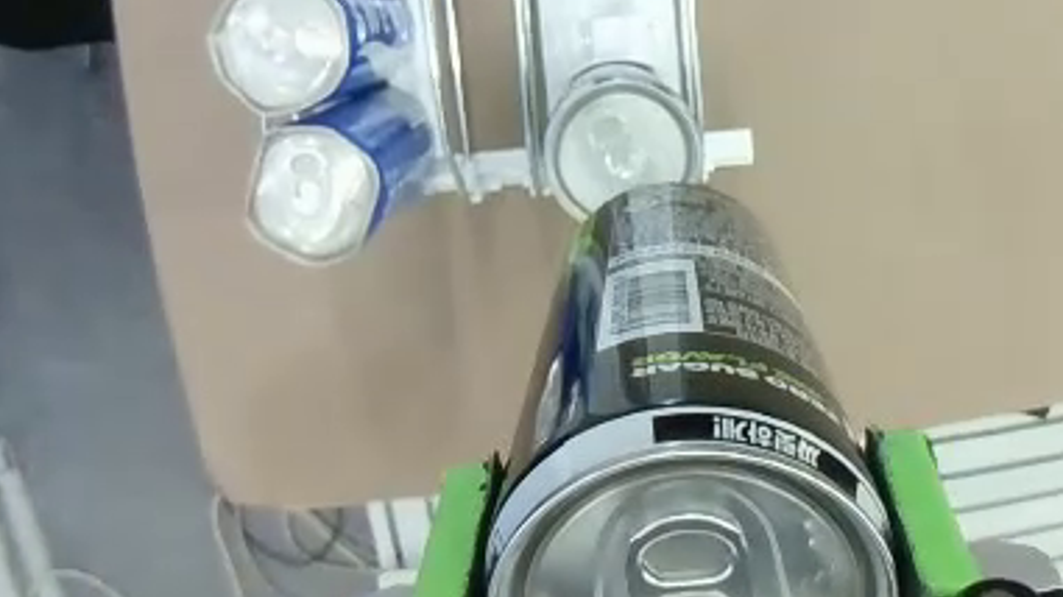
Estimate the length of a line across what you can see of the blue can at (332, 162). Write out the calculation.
Real size ≈ 4.9 cm
Edges: (311, 114), (367, 239)
Size in pixels = √((367 - 311)² + (239 - 114)²) = 137 px
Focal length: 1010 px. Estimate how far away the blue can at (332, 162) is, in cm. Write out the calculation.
Distance = focal length · real size / size in pixels = 1010 · 4.9 / 137 = 36.1 cm
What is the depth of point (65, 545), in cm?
146.4
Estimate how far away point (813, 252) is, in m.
0.51
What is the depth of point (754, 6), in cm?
48.2
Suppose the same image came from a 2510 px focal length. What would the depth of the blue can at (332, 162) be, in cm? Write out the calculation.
Distance = focal length · real size / size in pixels = 2510 · 4.9 / 137 = 89.8 cm
